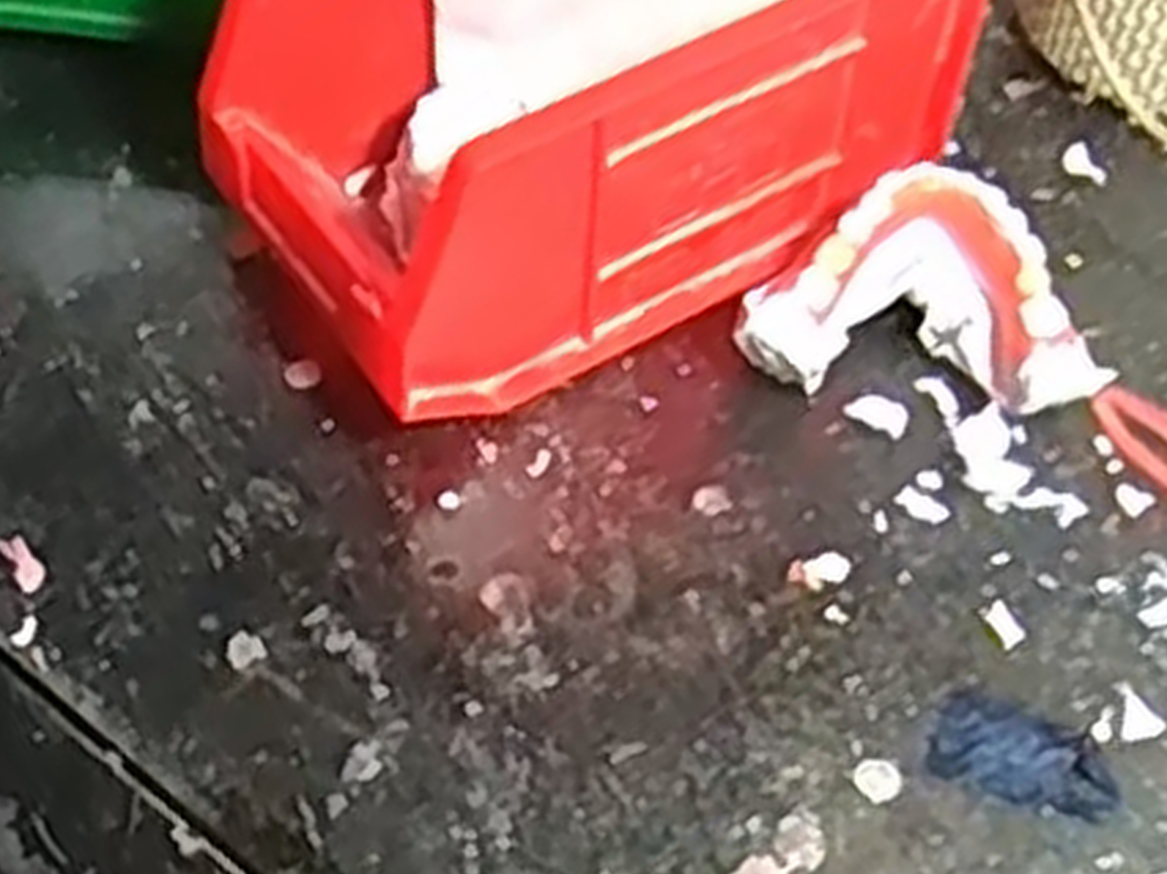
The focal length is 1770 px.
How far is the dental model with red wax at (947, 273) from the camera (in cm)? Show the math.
Opposite edges: (733, 334), (1115, 374)
True size: about 9.3 cm
Size in the image = sqrt((1115 - 733)^2 + (374 - 334)^2) = 384 px
Distance from the camera = focal length * true size / size in the image = 1770 * 9.3 / 384 = 42.9 cm
